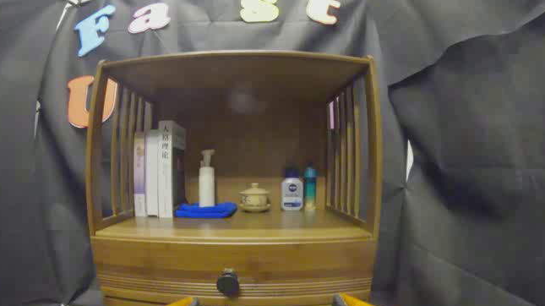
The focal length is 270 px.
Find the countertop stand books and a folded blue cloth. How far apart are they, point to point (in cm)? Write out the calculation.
Countertop stand books: pixel (159, 171), depth ≈ 63.9 cm
Folded blue cloth: pixel (206, 212), depth ≈ 66.8 cm
Gap in the image plane ≈ 16.6 cm
Depth gap = 66.8 - 63.9 = 2.9 cm
Straight-line distance = √(gap in the image plane² + depth gap²) = √(16.6² + 2.9²) = 16.9 cm
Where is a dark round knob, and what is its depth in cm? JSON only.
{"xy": [228, 282], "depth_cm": 44.3}
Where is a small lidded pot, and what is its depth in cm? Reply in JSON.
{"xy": [254, 198], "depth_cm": 74.1}
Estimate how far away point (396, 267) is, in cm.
108.4
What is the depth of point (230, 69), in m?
0.514
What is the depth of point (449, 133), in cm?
75.8
